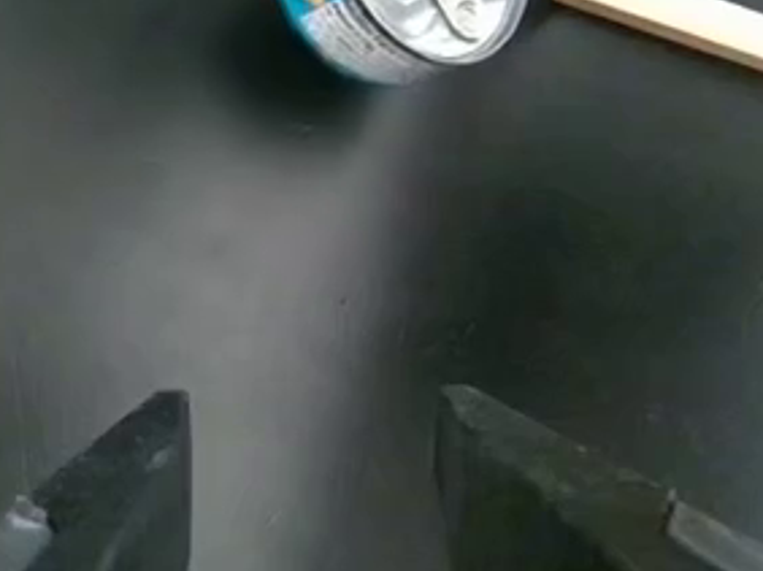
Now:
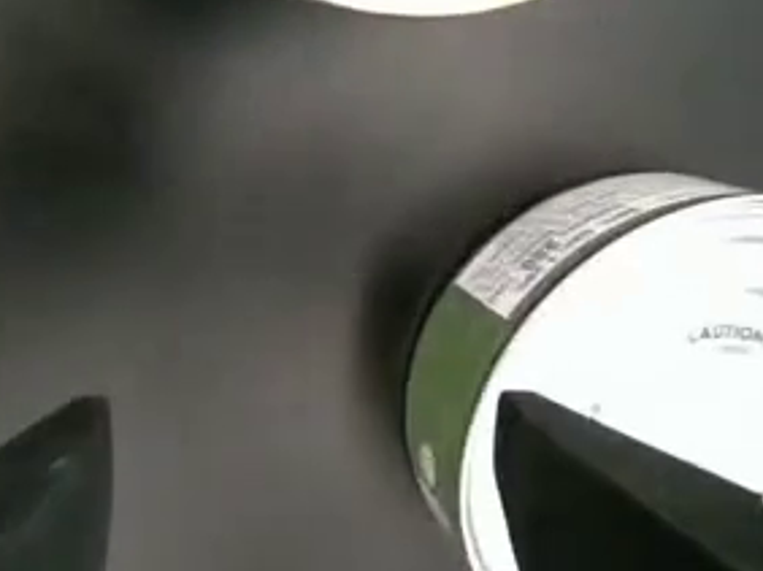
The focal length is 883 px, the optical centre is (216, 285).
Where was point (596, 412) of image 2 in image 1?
out of view
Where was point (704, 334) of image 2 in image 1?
out of view
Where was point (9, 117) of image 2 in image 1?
out of view
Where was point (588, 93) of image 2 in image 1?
out of view
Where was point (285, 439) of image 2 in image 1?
out of view
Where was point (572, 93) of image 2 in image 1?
out of view
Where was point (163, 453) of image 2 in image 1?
out of view
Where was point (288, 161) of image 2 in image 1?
out of view
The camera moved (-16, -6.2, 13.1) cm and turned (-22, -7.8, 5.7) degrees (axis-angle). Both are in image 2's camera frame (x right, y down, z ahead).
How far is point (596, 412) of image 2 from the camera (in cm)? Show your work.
Same point in image 1: out of view, so can't triangulate
Depth by eye ≈ 13.4 cm
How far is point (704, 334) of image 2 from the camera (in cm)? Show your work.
Same point in image 1: out of view, so can't triangulate
Depth by eye ≈ 13.2 cm
